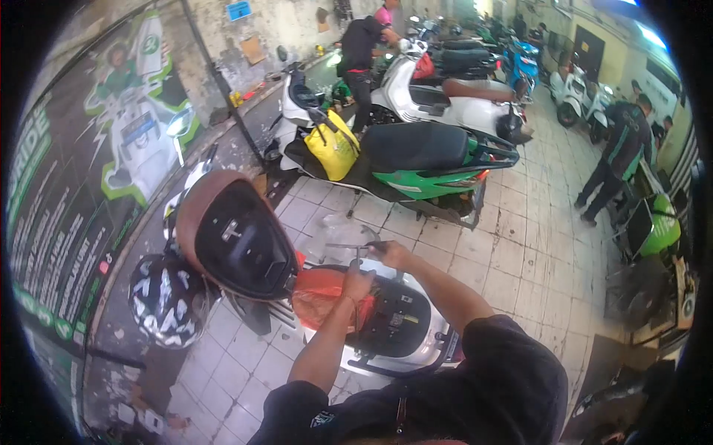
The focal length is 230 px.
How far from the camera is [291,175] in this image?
2446 millimetres

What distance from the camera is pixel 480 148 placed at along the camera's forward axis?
1.063m

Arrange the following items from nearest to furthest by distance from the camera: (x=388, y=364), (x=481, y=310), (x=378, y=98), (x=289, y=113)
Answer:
1. (x=481, y=310)
2. (x=388, y=364)
3. (x=289, y=113)
4. (x=378, y=98)

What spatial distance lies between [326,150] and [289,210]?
2.647 ft

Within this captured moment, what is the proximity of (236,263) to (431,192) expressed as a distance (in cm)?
107.5

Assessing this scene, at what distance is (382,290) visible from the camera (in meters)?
0.781

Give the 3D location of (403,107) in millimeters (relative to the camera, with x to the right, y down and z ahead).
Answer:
(444, -1081, 1985)

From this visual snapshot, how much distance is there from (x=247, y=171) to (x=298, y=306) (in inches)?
75.18

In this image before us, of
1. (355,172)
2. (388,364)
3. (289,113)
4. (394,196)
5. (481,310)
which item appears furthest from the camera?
(355,172)

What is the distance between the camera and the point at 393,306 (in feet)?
2.399

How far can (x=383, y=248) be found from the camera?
64.1cm

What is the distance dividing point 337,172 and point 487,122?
1311mm

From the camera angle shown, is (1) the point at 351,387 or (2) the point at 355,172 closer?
(1) the point at 351,387

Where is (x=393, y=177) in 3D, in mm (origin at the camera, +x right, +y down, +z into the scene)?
(222, -265, 1399)

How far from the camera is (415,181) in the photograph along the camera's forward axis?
1.286m

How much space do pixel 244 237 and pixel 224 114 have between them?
5.524 feet

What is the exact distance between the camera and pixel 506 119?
143.7 cm

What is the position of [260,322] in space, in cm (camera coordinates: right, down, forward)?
(-50.6, 53.6, 103.0)

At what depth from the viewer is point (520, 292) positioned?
133.4cm

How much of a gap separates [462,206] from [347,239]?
98.4 cm

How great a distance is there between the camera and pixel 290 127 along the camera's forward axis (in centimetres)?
134.3
